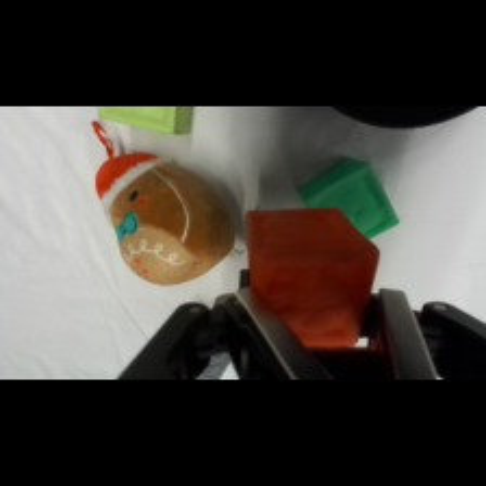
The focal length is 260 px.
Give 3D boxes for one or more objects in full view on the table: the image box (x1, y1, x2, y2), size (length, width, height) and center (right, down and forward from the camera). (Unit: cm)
1. brown gingerbread plush toy: [93, 124, 234, 286]; [14.3, 7.6, 9.0]; [-7.2, -4.0, 21.4] cm

